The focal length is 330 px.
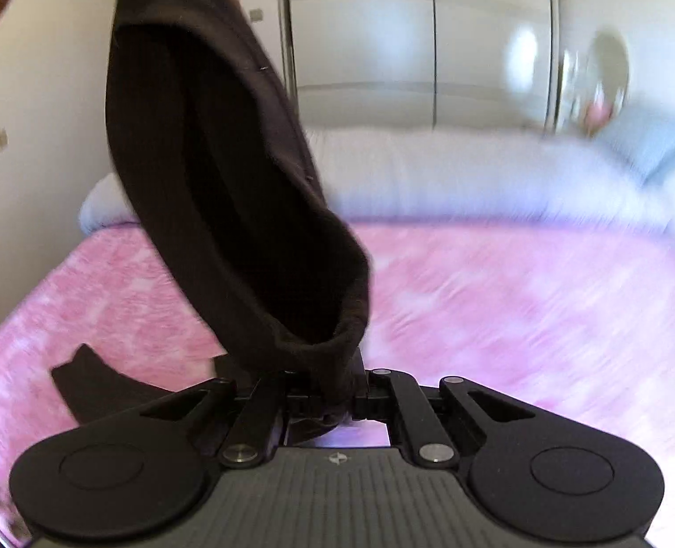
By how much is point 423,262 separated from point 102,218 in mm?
939

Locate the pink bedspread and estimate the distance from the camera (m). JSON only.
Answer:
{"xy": [519, 300], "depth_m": 0.542}

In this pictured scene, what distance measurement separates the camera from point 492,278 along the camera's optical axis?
0.60m

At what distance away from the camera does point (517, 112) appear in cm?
167.9

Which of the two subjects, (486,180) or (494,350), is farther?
(486,180)

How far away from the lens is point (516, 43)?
1.42 metres

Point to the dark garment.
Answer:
(235, 194)

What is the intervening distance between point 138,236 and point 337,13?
1.69m

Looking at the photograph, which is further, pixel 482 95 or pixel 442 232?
pixel 482 95

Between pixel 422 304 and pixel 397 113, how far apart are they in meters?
1.67

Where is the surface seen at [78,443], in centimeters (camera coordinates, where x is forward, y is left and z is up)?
(4.5, 5.3, -3.4)

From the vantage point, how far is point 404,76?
5.566ft

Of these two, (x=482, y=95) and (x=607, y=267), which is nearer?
(x=607, y=267)

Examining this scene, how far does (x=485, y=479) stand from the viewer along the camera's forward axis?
0.04 m

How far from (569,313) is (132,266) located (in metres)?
0.97

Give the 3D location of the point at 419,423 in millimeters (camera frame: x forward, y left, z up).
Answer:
(65, -18, -33)

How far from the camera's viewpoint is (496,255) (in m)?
0.66

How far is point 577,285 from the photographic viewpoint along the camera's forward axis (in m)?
0.57

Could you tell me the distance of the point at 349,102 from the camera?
1.83m
